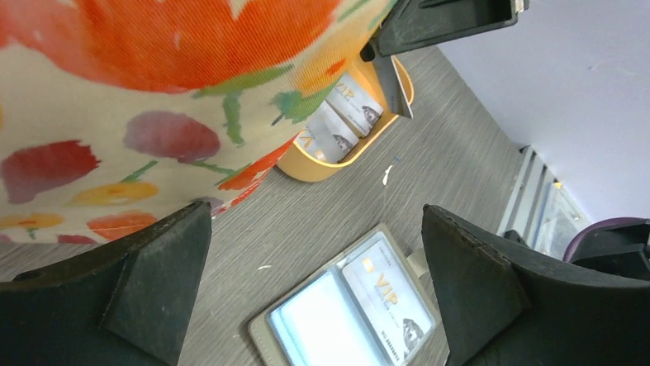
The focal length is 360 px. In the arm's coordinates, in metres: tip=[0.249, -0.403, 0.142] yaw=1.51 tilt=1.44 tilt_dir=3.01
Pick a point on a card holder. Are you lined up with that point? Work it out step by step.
Card holder: at (338, 312)
Where the gripper would land if lowered vertically: (223, 277)
Error right in the picture: about 0.085 m
Error up in the picture: about -0.016 m
Picture right, in the arm's axes = (cos(yaw), sin(yaw)) = (cos(1.51), sin(1.51)) = (0.061, 0.998)
Picture up, in the arm's axes = (-sin(yaw), cos(yaw)) = (-0.998, 0.061)
Move = error right * picture right + error up * picture up = 0.085 * (0.061, 0.998) + (-0.016) * (-0.998, 0.061) = (0.021, 0.084) m
Target = tip + move = (0.249, -0.403) + (0.021, 0.084) = (0.270, -0.319) m
Length of the move = sqrt(0.021^2 + 0.084^2) = 0.087 m
Lined up (within 0.02 m)? 0.087 >= 0.02, so no
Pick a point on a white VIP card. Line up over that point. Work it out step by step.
White VIP card: at (400, 320)
Where the gripper would land if lowered vertically: (223, 277)
Error right in the picture: about 0.148 m
Error up in the picture: about -0.015 m
Picture right, in the arm's axes = (cos(yaw), sin(yaw)) = (cos(1.51), sin(1.51)) = (0.061, 0.998)
Picture up, in the arm's axes = (-sin(yaw), cos(yaw)) = (-0.998, 0.061)
Move = error right * picture right + error up * picture up = 0.148 * (0.061, 0.998) + (-0.015) * (-0.998, 0.061) = (0.024, 0.147) m
Target = tip + move = (0.249, -0.403) + (0.024, 0.147) = (0.273, -0.256) m
Length of the move = sqrt(0.024^2 + 0.147^2) = 0.149 m
Lined up already (within 0.02 m)? 0.149 >= 0.02, so no
